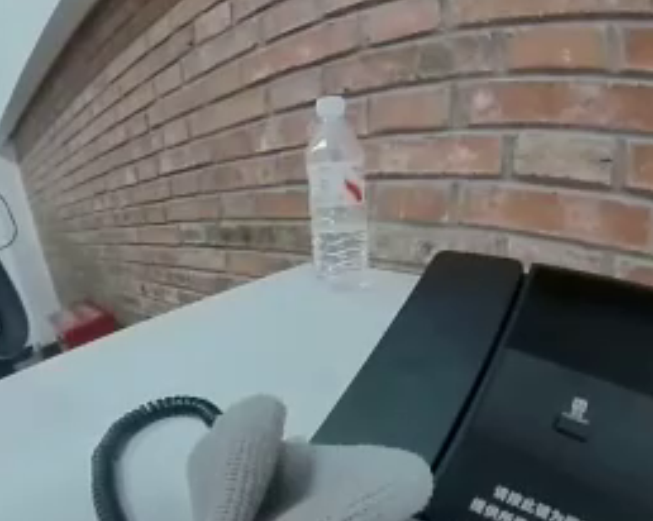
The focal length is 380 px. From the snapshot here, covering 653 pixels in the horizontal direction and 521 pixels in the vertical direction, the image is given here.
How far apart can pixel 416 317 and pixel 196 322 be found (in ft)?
1.01

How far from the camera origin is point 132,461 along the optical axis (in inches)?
7.12

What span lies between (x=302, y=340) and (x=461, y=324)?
213mm

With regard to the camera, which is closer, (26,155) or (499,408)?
(499,408)

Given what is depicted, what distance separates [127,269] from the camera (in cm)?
121.6

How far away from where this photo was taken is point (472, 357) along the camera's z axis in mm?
153

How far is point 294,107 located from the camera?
63.9 centimetres

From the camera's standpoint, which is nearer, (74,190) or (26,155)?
(74,190)

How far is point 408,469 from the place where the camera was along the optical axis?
108 millimetres

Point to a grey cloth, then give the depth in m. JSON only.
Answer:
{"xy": [256, 499], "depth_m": 0.087}

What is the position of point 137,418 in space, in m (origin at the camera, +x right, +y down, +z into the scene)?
(-0.122, 0.100, 0.214)

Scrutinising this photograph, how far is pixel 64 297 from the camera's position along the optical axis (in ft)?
6.55

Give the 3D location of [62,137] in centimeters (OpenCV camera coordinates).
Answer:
(-99.4, -55.9, 133.6)

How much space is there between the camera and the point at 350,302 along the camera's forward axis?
0.46m

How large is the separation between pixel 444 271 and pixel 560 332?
6.5 cm

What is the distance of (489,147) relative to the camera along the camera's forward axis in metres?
0.47

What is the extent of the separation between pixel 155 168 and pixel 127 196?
211mm

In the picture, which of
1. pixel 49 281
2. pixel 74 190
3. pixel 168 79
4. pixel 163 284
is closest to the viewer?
pixel 168 79
